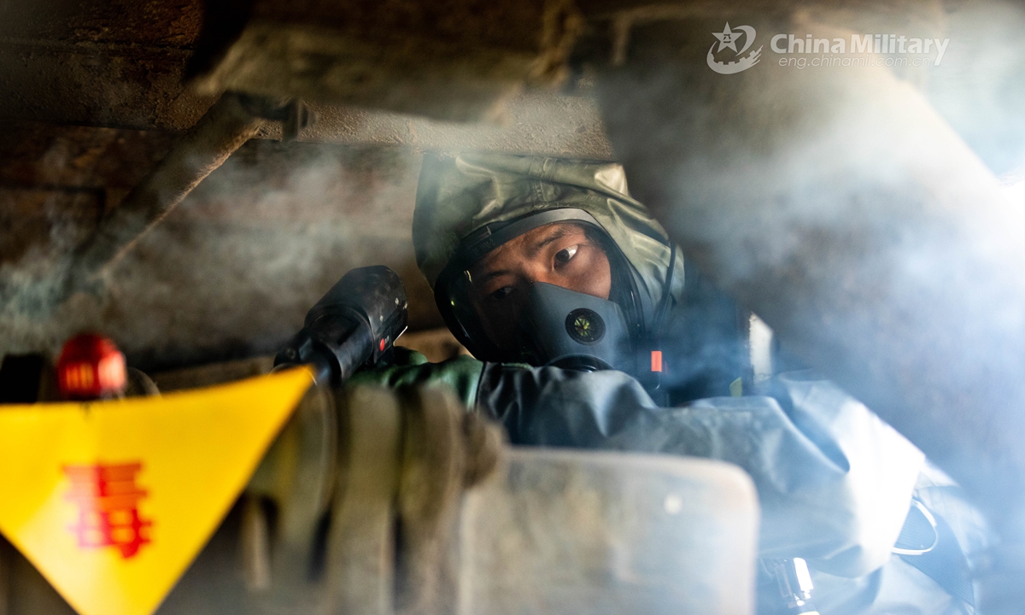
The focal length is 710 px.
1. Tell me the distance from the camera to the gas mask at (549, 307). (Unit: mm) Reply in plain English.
The z-distance from the camera to the gas mask at (549, 307) is 682 mm.
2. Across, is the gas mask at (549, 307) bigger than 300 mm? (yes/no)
no
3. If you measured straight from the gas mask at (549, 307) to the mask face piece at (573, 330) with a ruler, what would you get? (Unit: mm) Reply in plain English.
The distance of the gas mask at (549, 307) from the mask face piece at (573, 330) is about 32 mm.
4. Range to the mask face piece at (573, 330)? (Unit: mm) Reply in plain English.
The camera is separated from the mask face piece at (573, 330) by 678 mm.
